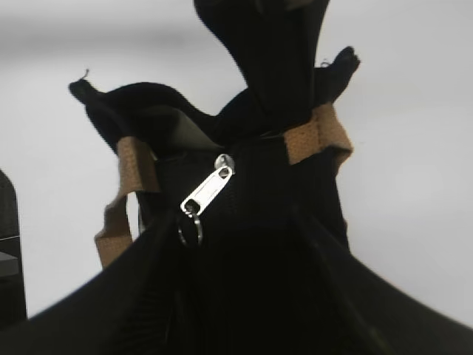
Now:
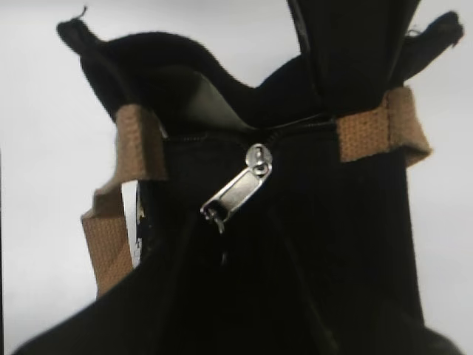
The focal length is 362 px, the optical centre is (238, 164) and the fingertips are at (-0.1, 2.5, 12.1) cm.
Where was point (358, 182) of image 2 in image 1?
[302, 176]
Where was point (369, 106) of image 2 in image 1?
[304, 120]
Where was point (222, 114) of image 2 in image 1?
[198, 139]
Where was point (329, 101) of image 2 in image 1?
[273, 119]
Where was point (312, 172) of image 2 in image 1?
[268, 172]
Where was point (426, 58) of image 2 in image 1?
[340, 82]
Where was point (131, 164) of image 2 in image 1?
[131, 180]
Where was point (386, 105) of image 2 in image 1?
[316, 118]
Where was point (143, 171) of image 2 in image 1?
[139, 184]
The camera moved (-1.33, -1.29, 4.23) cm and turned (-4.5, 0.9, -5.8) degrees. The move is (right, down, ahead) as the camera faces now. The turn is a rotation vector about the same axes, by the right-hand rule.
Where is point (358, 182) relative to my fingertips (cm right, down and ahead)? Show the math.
In image 1: (302, 176)
Lens distortion: small
Corrected for the turn = (302, 176) rotated by (4.5, -0.9, 5.8) degrees = (296, 154)
Parallax in x = 296 - 358 = -62 px
Pixels from centre = 296 - 238 = 58 px
Depth = (focal length * move right - pixels from centre * move ahead) / parallax = (362 * (-1.33) - 58 * 4.23) / (-62) = (-481.46 - 245.34) / (-62) = -726.8 / (-62) = 11.7 cm
Right of the camera = (x - centre x) * depth / focal length = (358 - 238) * 11.7 / 362 = 3.9 cm
Down from the camera = (y - centre y) * depth / focal length = (182 - 164) * 11.7 / 362 = 0.6 cm
Offset = (right, down, depth) - fingertips = (3.9, 0.6, 11.7) - (-0.1, 2.5, 12.1) = (4.0, -1.9, -0.4) cm
Between the fingers? no
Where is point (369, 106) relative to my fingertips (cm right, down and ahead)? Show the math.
In image 1: (304, 120)
Lens distortion: small
Corrected for the turn = (304, 120) rotated by (4.5, -0.9, 5.8) degrees = (304, 98)
Parallax in x = 304 - 369 = -65 px
Pixels from centre = 304 - 238 = 66 px
Depth = (focal length * move right - pixels from centre * move ahead) / parallax = (362 * (-1.33) - 66 * 4.23) / (-65) = (-481.46 - 279.18) / (-65) = -760.64 / (-65) = 11.7 cm
Right of the camera = (x - centre x) * depth / focal length = (369 - 238) * 11.7 / 362 = 4.2 cm
Down from the camera = (y - centre y) * depth / focal length = (106 - 164) * 11.7 / 362 = -1.9 cm
Offset = (right, down, depth) - fingertips = (4.2, -1.9, 11.7) - (-0.1, 2.5, 12.1) = (4.3, -4.4, -0.4) cm
Between the fingers? no
